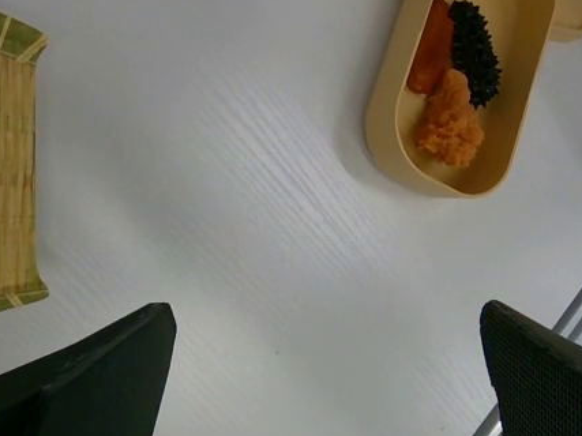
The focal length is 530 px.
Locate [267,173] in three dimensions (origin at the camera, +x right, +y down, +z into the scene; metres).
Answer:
(-0.014, -0.027, 0.331)

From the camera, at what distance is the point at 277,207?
1.095 feet

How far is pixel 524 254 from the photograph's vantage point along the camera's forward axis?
0.42m

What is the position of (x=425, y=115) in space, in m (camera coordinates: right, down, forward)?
(0.094, -0.071, 0.369)

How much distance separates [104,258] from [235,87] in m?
0.12

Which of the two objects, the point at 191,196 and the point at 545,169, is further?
the point at 545,169

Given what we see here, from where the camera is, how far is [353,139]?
355 millimetres

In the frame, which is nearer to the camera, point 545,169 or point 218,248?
point 218,248

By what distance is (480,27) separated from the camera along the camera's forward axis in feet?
1.21

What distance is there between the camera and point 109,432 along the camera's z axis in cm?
10.9

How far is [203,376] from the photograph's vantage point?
315mm

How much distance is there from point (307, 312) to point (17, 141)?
189 mm

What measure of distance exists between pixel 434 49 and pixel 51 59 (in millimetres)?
233

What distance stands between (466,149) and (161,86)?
0.19 meters

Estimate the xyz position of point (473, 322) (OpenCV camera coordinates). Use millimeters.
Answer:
(140, 80, 398)

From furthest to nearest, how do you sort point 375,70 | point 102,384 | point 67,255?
point 375,70
point 67,255
point 102,384

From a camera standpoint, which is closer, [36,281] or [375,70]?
[36,281]

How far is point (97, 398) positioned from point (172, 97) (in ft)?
0.76

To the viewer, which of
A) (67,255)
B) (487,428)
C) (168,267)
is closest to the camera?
(67,255)

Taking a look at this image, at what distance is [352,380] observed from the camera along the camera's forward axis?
1.165 feet

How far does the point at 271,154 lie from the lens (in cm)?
33.2

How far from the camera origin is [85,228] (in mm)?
290

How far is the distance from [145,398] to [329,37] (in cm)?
27.9
